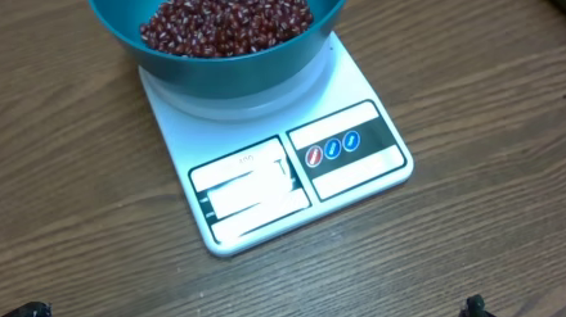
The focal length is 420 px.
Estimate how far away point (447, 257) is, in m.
0.27
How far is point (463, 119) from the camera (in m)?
0.32
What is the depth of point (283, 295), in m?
0.27
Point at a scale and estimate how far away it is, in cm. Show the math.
Position in the image: (288, 152)
Edges: (176, 166), (371, 86)
Size in the image = √((371 − 176)² + (166 − 86)²) = 211 px
True size ≈ 15.1 cm
Depth = focal length × true size ÷ size in the image = 420 × 15.1 ÷ 211 = 30.1 cm
